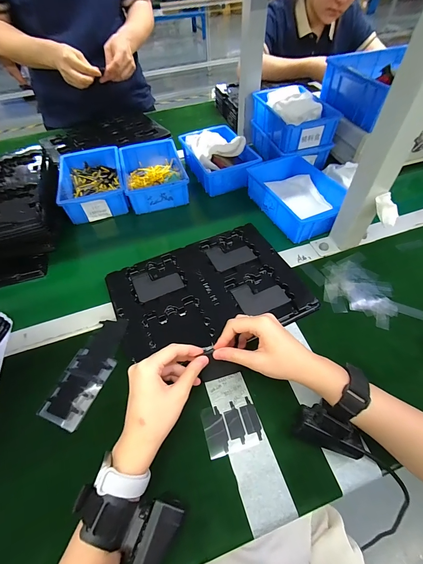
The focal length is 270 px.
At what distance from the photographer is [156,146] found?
683mm

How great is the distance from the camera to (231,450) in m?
0.32

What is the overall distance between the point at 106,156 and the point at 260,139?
16.07 inches

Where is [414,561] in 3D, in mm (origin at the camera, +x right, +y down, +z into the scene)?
(643, 888, 849)

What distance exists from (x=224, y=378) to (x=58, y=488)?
0.24 m

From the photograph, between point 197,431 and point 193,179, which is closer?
point 197,431

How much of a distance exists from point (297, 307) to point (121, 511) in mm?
325

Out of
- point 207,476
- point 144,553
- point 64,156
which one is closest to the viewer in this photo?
point 144,553

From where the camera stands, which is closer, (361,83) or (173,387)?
(173,387)

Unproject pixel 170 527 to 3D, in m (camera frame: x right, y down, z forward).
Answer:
(-0.040, 0.236, 0.257)

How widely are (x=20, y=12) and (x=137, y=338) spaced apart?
91.7cm

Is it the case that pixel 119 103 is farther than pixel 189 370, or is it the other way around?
pixel 119 103

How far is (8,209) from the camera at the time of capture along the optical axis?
1.669 feet

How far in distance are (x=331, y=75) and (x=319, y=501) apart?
811mm

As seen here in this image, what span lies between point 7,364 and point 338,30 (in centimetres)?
147.8

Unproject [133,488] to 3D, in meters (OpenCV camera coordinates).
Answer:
(-0.076, 0.201, 0.260)

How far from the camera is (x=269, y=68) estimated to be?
87.9 centimetres

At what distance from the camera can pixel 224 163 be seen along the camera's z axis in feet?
2.17

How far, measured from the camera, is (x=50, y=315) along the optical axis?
2.014ft

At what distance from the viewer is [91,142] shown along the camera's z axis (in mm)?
809

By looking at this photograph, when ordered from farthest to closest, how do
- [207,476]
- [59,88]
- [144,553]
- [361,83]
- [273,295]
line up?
[59,88]
[361,83]
[273,295]
[207,476]
[144,553]

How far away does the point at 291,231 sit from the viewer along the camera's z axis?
51.1cm

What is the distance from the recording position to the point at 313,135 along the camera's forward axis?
0.60m
